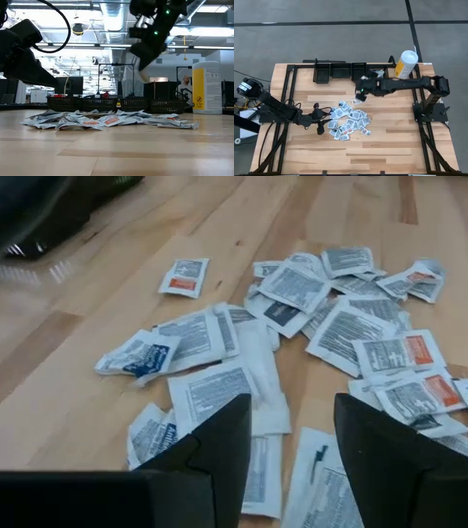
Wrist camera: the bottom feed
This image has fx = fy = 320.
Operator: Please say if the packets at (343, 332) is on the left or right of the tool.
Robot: right
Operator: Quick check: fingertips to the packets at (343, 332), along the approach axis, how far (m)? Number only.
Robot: 0.123
